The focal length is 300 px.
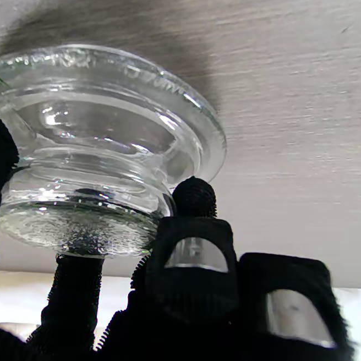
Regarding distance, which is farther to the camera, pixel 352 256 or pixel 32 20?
pixel 352 256

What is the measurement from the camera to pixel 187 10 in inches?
3.05

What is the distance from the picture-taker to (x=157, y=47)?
0.285ft

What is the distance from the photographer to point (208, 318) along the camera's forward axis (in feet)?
0.212

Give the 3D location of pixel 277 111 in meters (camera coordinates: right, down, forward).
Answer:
(0.032, -0.024, 0.112)

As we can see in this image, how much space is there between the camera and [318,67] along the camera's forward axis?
96 millimetres

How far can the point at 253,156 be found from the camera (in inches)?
5.43

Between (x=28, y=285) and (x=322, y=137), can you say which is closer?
(x=322, y=137)

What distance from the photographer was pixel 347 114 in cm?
11.5

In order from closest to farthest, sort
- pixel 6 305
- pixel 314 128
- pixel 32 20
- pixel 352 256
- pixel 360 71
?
pixel 32 20 < pixel 360 71 < pixel 314 128 < pixel 352 256 < pixel 6 305

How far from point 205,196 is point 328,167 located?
0.231 ft

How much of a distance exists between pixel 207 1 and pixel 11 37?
55 mm

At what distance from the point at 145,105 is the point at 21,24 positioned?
0.042 meters

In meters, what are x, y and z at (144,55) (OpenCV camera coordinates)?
(-0.011, -0.037, 0.089)

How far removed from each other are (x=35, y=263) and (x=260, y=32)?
0.374 m

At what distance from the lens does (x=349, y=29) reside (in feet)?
0.280

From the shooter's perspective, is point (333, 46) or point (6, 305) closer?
point (333, 46)

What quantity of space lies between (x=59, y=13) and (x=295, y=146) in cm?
9.9

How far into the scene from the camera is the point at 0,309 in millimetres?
371

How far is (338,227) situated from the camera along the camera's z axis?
211mm

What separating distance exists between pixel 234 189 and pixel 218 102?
0.068 meters

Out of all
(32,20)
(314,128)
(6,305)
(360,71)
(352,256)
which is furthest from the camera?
(6,305)

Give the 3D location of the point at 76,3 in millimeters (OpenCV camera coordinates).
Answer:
(-26, -45, 73)
